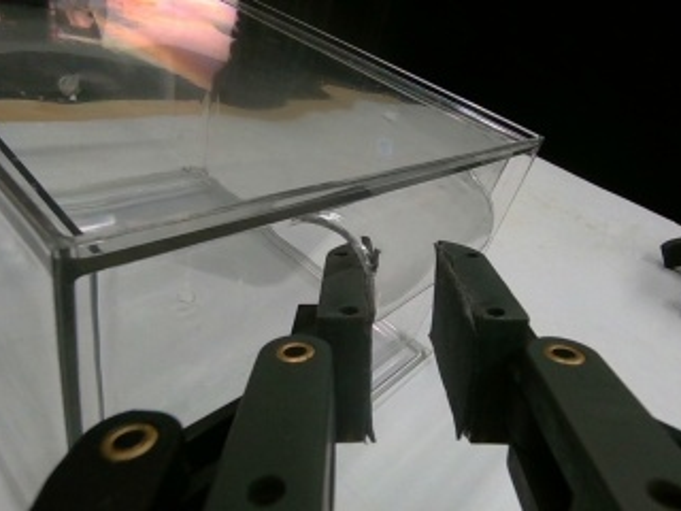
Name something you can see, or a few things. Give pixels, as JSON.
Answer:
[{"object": "clear box", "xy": [224, 192]}]

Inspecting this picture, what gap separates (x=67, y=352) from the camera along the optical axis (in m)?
0.06

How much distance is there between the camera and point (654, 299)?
340 mm

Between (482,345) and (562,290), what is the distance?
0.27 meters

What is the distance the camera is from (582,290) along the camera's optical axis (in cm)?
32.0

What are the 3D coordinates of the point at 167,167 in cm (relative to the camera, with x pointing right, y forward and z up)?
(-11.2, 30.2, 5.7)

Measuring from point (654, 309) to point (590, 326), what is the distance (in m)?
0.08

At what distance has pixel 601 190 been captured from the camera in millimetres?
534

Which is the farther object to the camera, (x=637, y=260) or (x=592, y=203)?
(x=592, y=203)

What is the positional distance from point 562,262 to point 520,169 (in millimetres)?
221

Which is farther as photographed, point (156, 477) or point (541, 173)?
point (541, 173)

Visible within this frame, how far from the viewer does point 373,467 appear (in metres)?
0.17

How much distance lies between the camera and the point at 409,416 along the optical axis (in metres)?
0.19

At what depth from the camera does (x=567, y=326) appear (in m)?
0.28

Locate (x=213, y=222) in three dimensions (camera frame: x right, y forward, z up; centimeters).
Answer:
(-1.8, 6.5, 0.5)

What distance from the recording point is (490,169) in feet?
0.44

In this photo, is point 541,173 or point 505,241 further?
point 541,173

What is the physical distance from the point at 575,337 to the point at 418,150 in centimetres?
16.3
